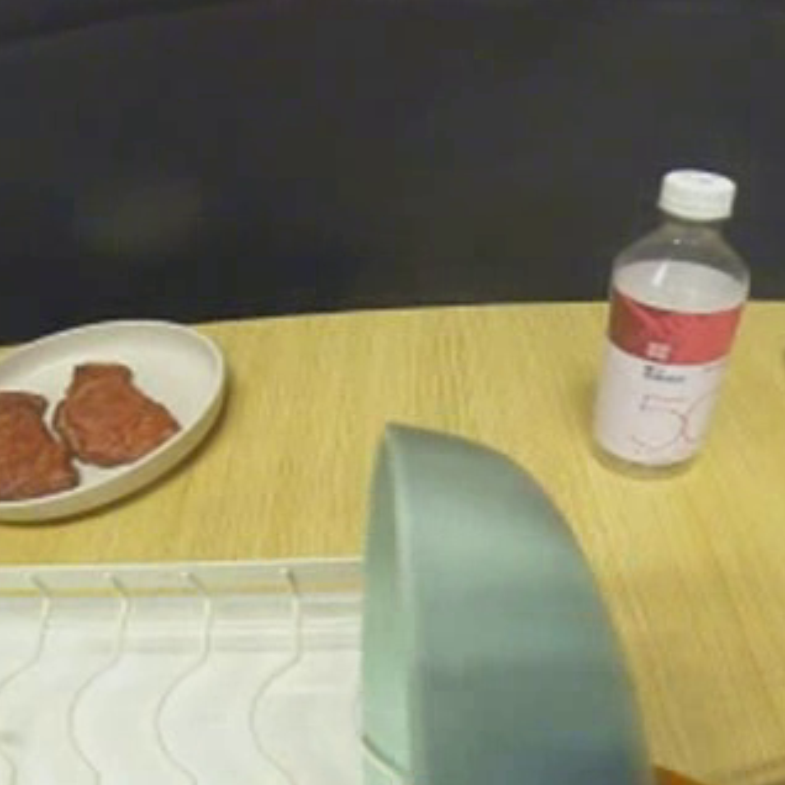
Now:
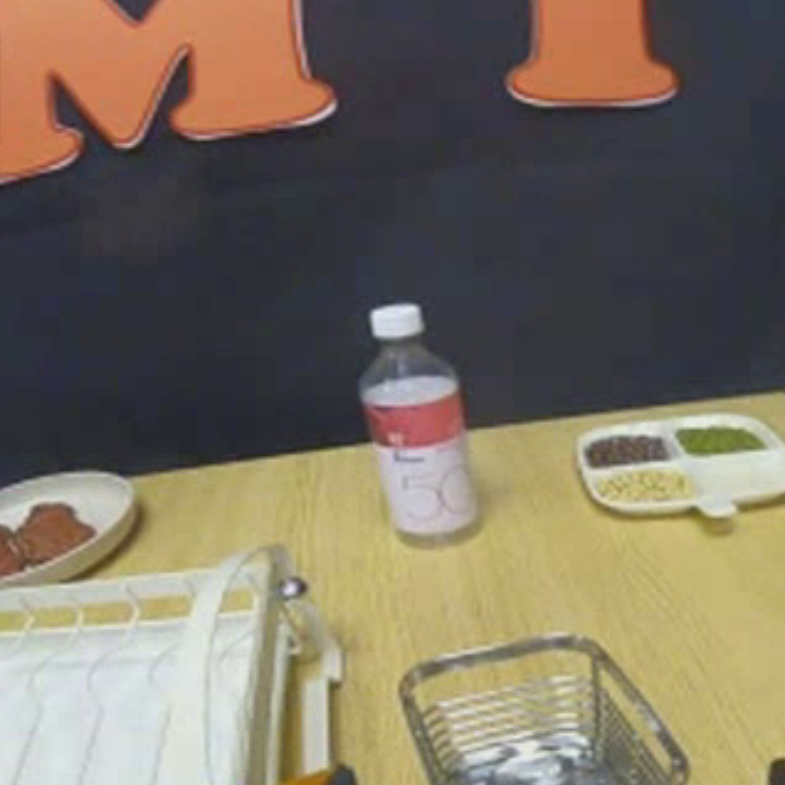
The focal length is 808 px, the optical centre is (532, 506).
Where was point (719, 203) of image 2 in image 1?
out of view
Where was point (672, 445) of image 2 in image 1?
out of view
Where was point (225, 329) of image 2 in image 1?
[357, 149]
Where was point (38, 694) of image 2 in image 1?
[150, 694]
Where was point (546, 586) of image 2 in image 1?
out of view
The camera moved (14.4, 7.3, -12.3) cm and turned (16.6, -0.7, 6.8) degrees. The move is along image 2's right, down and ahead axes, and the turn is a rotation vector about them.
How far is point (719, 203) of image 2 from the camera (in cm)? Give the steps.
Match in image 1: out of view, so can't triangulate
Depth by eye ≈ 70.2 cm
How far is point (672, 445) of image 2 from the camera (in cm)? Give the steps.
Match in image 1: out of view, so can't triangulate
Depth by eye ≈ 61.6 cm
